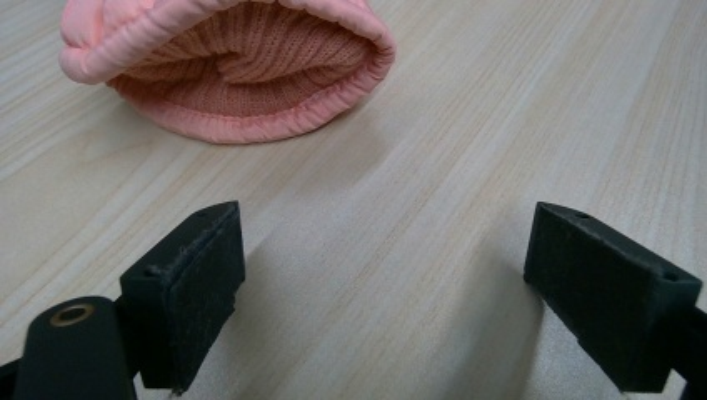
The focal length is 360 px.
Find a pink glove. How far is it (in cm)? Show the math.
Location: (242, 70)
Endpoints: (64, 71), (387, 71)
Span in the image = 387 - 64 = 323 px
Physical span ≈ 9.1 cm
Distance from the camera = focal length * physical span / span in the image = 360 * 9.1 / 323 = 10.1 cm
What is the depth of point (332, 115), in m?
0.120
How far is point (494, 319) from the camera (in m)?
0.098
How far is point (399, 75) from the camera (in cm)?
14.0
